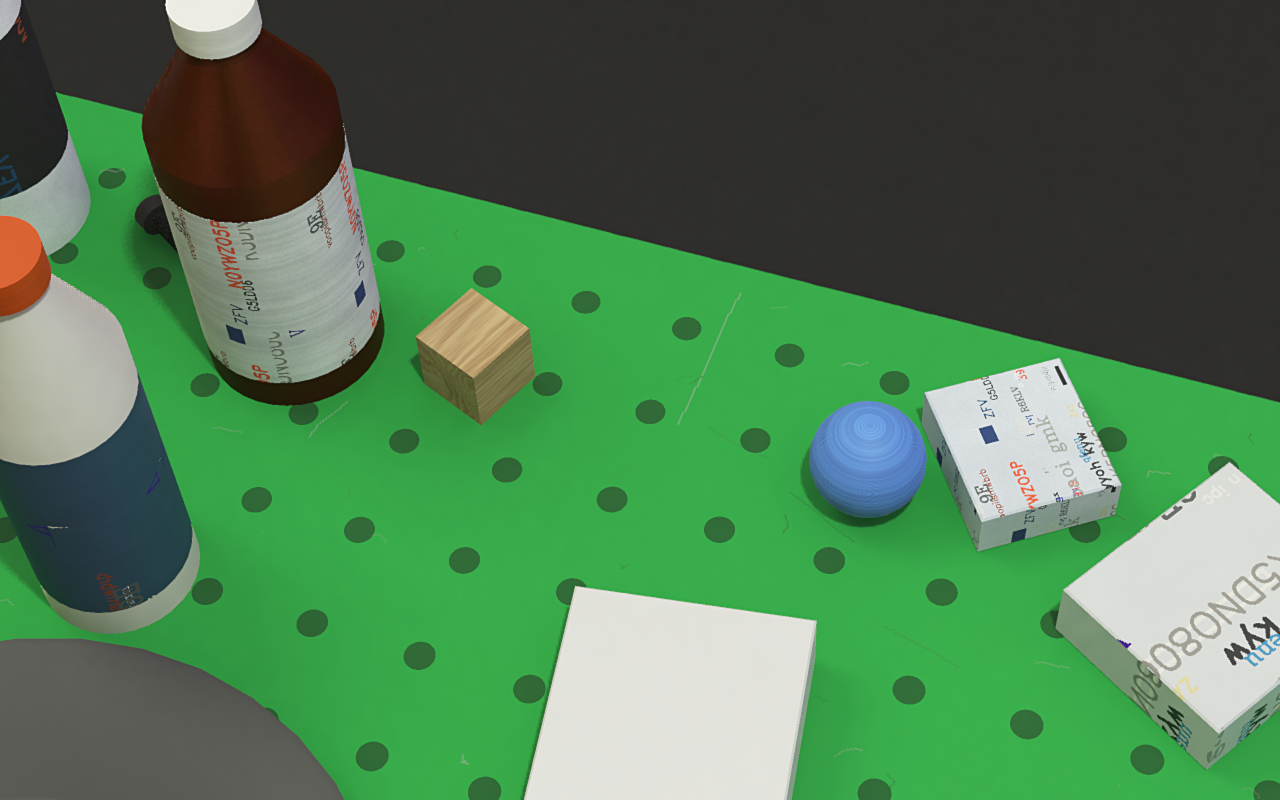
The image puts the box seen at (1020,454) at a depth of 866 mm.
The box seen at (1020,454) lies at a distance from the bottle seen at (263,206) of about 287 mm.
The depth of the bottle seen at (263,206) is 824 mm.
